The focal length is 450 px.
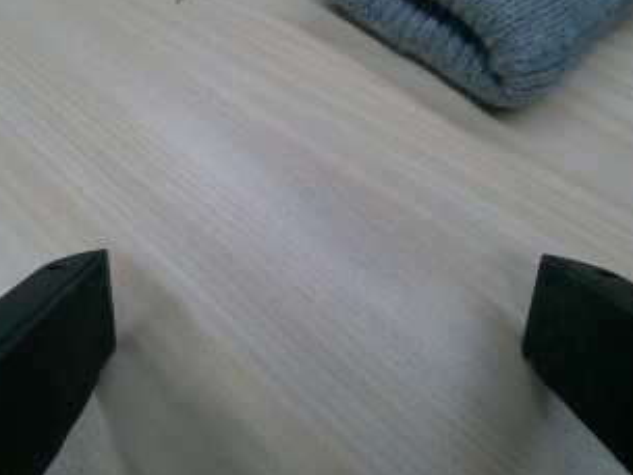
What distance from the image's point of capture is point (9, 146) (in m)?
0.12

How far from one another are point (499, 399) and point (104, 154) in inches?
4.55

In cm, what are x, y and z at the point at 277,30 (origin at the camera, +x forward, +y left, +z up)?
(14.7, 1.3, 6.8)

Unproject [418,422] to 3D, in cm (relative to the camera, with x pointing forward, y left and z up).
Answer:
(9.7, -2.1, -3.9)

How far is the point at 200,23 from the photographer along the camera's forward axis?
0.15 metres

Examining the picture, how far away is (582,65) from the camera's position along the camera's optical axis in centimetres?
14.9

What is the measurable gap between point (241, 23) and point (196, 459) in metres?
0.13

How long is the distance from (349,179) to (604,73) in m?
0.09

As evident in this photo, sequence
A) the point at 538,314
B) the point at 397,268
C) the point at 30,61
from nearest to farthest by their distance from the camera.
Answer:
1. the point at 538,314
2. the point at 397,268
3. the point at 30,61

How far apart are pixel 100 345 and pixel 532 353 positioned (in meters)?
0.09

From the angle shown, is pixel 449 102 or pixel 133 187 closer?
pixel 133 187

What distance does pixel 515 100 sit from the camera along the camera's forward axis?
0.13m

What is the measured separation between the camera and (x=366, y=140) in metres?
0.13

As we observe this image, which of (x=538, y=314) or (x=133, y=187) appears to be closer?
(x=538, y=314)

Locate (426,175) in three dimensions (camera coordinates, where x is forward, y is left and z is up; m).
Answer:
(0.126, -0.030, 0.017)

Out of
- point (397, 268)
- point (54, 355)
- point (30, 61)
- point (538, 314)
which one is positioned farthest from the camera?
point (30, 61)

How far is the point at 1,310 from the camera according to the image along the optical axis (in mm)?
60

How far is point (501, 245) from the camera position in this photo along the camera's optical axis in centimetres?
11.8

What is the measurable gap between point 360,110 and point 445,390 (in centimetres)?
8.0

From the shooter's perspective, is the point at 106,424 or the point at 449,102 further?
the point at 449,102

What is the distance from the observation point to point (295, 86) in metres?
0.14

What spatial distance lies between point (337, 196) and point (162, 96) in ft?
0.20

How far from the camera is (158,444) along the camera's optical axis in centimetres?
8.9
